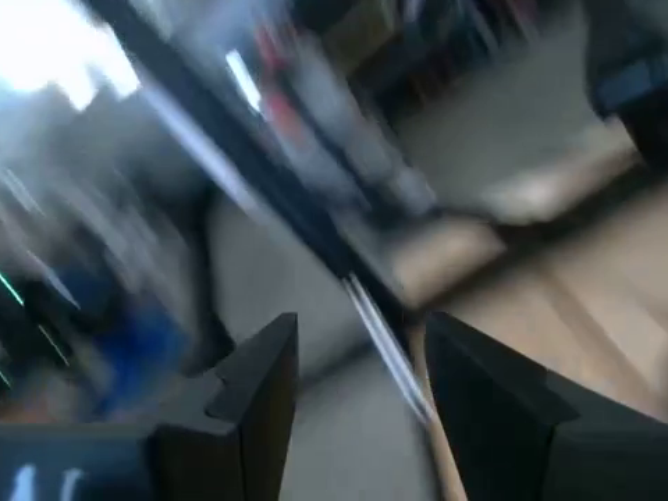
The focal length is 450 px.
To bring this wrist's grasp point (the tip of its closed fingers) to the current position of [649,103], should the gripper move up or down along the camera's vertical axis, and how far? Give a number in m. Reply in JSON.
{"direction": "up", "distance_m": 0.166}

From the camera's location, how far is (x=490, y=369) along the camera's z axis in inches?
2.93

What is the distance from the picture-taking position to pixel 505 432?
0.227 ft

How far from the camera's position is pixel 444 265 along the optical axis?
61.9 centimetres

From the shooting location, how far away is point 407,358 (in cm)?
51.6

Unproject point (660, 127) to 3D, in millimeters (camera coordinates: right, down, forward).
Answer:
(340, -129, 479)

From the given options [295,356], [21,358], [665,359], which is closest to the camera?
[295,356]

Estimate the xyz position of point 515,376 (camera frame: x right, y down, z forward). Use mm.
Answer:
(29, 20, 72)

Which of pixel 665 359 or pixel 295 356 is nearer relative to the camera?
pixel 295 356

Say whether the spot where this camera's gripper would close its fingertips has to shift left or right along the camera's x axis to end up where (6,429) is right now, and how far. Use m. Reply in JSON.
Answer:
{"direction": "left", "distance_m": 0.032}

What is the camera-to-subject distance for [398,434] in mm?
485

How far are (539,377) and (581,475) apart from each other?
0.020m

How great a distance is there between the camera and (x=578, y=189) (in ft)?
1.734

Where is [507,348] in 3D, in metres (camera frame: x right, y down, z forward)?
(0.032, 0.018, 0.084)

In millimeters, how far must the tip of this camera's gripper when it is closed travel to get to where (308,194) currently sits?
382

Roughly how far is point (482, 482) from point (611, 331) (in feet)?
1.276

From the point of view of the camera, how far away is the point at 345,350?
0.628 metres

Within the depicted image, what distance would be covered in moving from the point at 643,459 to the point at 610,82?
1.670 ft

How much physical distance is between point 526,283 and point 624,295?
0.106 m

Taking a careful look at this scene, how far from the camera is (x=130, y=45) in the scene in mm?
397

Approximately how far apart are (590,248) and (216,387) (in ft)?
1.658

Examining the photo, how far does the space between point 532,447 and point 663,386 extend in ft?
1.179

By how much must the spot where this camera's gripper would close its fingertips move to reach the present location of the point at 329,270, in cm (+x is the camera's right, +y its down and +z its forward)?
(-1.3, 0.4, 41.6)

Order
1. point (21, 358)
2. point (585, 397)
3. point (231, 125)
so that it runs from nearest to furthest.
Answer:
point (585, 397) < point (231, 125) < point (21, 358)

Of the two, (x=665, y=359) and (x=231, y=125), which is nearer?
(x=665, y=359)

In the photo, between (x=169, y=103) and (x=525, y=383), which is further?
(x=169, y=103)

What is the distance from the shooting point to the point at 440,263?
0.632 m
